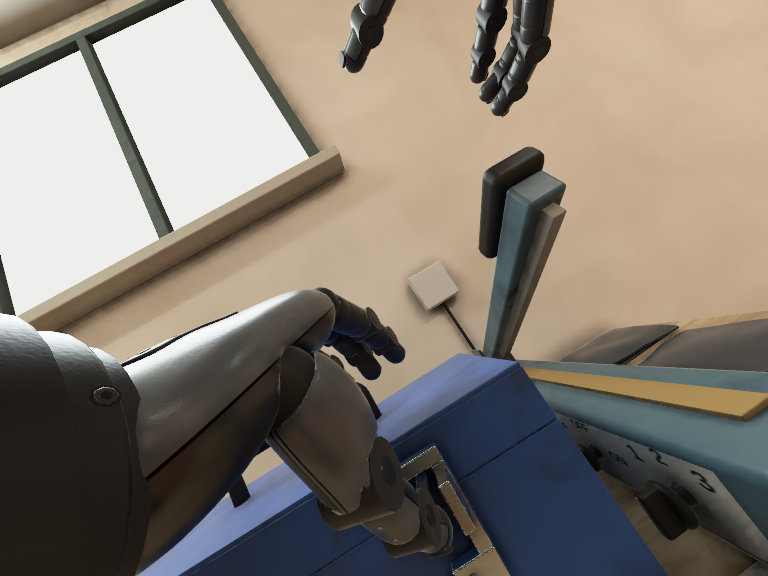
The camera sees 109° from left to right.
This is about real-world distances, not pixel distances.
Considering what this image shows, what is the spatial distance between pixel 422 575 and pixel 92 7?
170.9 centimetres

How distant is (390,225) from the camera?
2.304ft

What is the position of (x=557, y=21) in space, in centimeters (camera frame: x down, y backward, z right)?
(-79.8, -82.8, 52.0)

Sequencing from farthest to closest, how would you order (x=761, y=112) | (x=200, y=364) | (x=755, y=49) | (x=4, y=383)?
(x=755, y=49) → (x=761, y=112) → (x=200, y=364) → (x=4, y=383)

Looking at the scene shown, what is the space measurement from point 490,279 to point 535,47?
20.26 inches

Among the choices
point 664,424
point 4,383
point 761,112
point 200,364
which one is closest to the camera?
point 4,383

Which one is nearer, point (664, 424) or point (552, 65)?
point (664, 424)

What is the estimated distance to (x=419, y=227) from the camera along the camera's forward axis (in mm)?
697

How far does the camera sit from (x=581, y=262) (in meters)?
0.66

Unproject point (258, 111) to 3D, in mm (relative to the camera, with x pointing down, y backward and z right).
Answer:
(-511, -800, -364)

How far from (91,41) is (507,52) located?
4.551 ft

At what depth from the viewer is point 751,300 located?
615 mm

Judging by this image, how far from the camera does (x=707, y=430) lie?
0.15 metres

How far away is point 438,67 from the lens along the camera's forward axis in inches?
31.92

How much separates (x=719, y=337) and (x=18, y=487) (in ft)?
1.79

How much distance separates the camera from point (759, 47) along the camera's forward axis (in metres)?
0.77

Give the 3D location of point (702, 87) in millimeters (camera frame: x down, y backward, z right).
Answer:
(-543, -749, 863)

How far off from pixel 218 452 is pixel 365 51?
247 millimetres

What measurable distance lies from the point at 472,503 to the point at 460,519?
2.9 centimetres

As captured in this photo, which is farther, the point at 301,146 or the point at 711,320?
the point at 301,146

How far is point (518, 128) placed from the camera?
0.75 metres

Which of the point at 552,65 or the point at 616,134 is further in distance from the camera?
the point at 552,65

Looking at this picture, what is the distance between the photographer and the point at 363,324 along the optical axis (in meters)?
0.16
